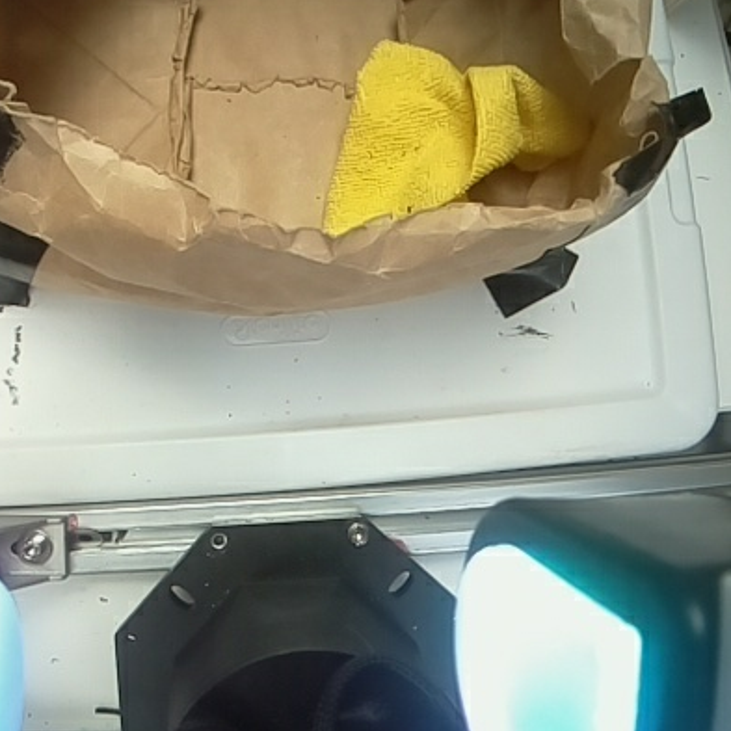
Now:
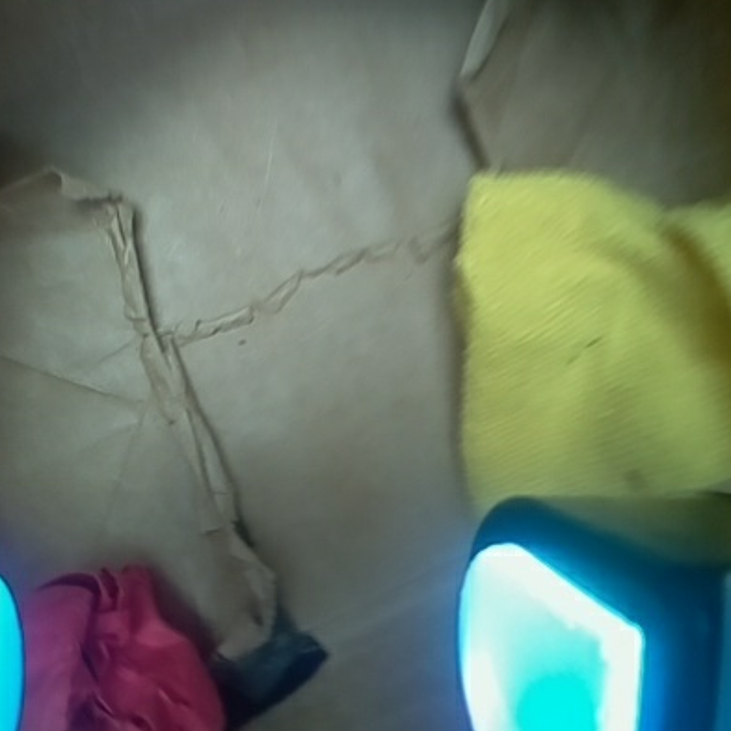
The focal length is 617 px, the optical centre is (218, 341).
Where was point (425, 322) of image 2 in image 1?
[335, 130]
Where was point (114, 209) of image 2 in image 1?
out of view
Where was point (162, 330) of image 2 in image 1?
[188, 75]
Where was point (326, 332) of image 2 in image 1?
[278, 113]
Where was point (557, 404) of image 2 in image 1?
[387, 178]
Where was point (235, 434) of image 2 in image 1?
[204, 147]
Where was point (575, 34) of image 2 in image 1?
[476, 8]
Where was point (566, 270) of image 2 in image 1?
[412, 97]
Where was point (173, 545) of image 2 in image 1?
hidden
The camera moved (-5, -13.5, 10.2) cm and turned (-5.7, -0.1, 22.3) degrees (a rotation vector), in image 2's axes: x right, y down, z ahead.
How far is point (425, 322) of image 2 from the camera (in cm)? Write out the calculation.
Match in image 1: (335, 130)
Lens distortion: small
Without the rotation = (335, 130) rotated by (5.7, 0.1, -22.3) degrees = (236, 30)
Parallax in y = 30 - 322 = -292 px
Pixels from centre = 30 - 341 = -311 px
Depth = (focal length * move down - pixels from centre * move ahead) / parallax = (617 * (-13.5) - (-311) * 10.2) / (-292) = (-8329.5 - (-3172.2)) / (-292) = -5157.3 / (-292) = 17.7 cm
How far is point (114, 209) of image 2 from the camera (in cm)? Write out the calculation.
Match in image 1: out of view, so can't triangulate
Depth ~ 16.6 cm
